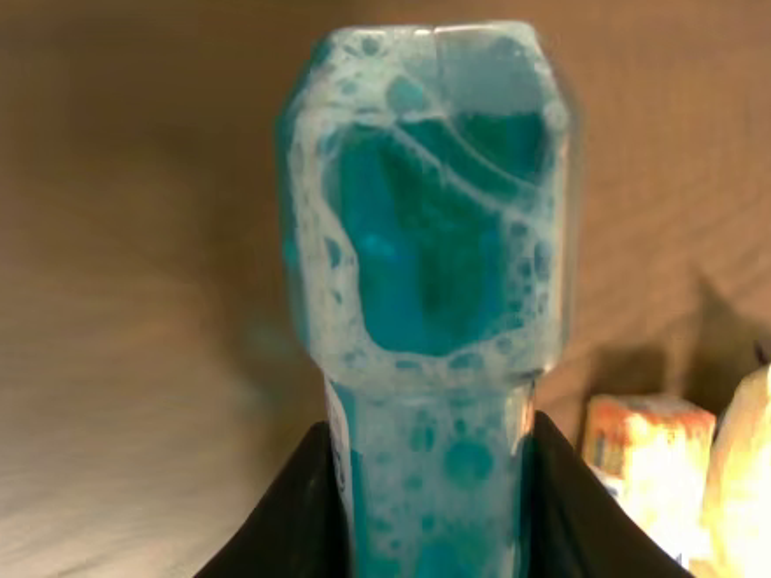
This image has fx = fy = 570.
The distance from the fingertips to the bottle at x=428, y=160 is 5.6 cm.
